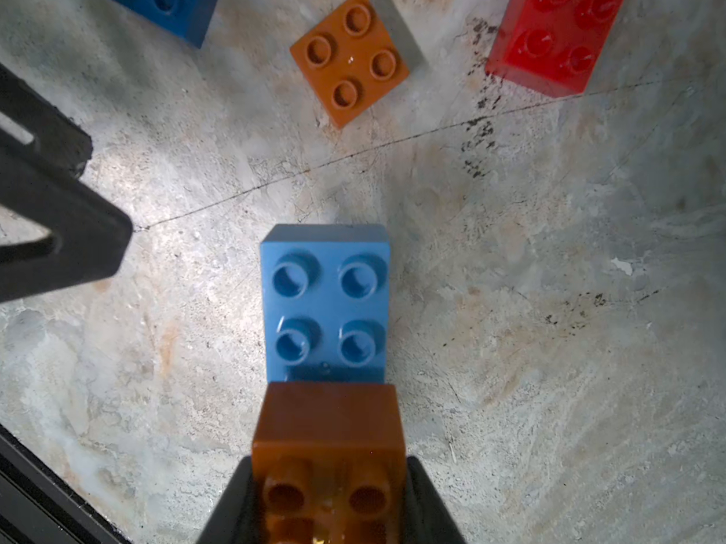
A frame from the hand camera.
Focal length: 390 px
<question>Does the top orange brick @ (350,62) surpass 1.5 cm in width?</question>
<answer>Yes.</answer>
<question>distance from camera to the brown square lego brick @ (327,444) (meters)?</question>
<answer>Maybe 0.08 m.</answer>
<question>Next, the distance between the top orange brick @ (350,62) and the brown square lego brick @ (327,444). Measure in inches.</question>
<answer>Roughly 5 in.</answer>
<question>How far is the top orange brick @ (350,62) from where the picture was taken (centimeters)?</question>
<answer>Maybe 14 cm.</answer>
